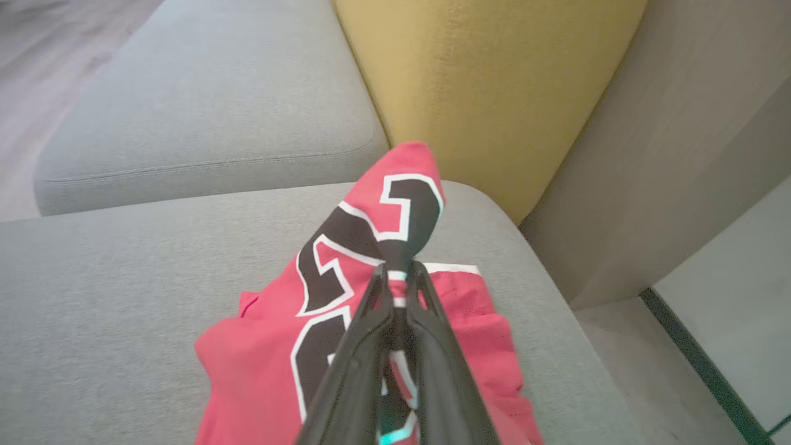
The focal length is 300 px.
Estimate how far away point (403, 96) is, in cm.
49.4
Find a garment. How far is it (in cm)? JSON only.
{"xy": [330, 267], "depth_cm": 12.1}
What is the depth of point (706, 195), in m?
0.434
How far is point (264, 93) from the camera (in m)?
0.528
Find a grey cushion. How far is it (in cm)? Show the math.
Pixel: (226, 109)
Edges: (72, 111), (360, 79)
Apparent size = sqrt((360 - 72)^2 + (111 - 79)^2) = 290 px
Physical size ≈ 50.9 cm
Depth = focal length * physical size / apparent size = 300 * 50.9 / 290 = 52.7 cm
